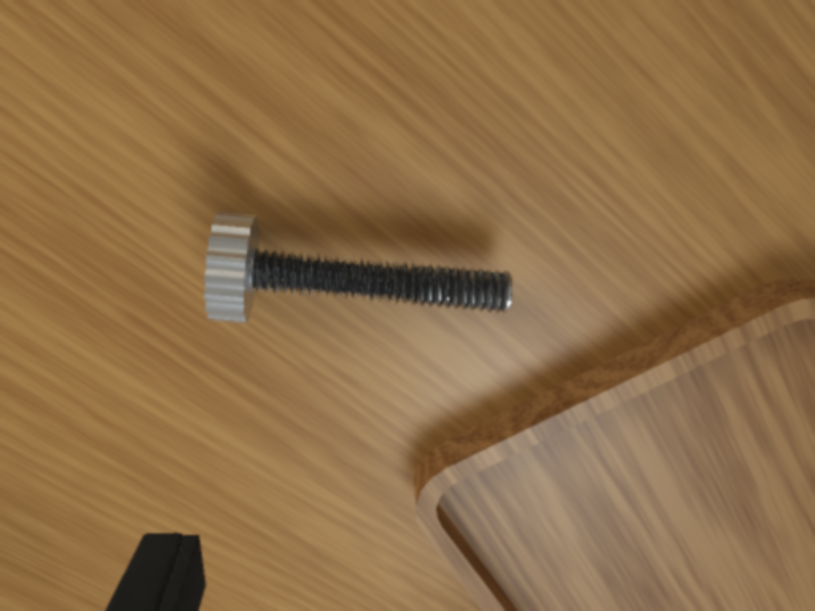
- To aim at the bolt, where should the TCP go, across and up or down in inches?
- 2.1 inches to the left and 0.3 inches up in the gripper frame.
- To aim at the spot at [669, 104], where should the TCP go, across and up or down in inches?
- 2.1 inches to the right and 1.9 inches up in the gripper frame.
- To aim at the spot at [430, 272], where should the TCP go, across and up or down in inches?
- 0.4 inches to the left and 0.3 inches up in the gripper frame.
